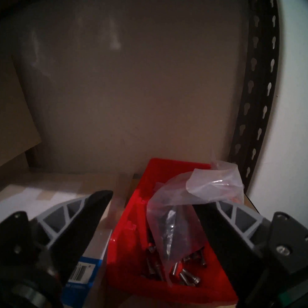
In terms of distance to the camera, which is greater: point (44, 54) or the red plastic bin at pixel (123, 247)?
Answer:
point (44, 54)
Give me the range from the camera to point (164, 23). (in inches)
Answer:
9
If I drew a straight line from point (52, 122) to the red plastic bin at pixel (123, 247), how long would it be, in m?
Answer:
0.29
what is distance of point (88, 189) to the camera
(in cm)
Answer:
20
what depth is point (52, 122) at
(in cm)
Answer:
29
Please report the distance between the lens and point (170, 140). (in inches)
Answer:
12
